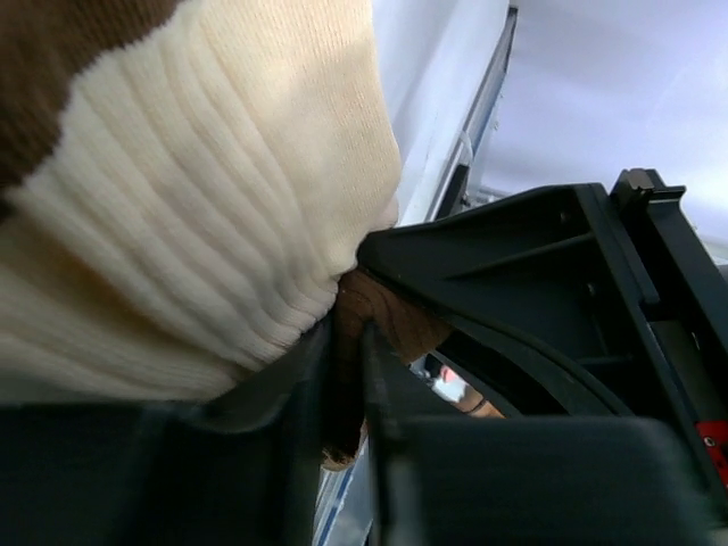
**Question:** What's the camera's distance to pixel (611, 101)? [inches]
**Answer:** 19

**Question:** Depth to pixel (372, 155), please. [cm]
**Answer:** 13

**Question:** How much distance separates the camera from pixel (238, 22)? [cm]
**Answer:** 7

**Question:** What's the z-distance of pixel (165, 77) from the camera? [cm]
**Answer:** 7

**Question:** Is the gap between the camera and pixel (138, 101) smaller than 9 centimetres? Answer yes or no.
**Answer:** yes

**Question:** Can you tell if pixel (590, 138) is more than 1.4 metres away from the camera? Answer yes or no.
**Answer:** no

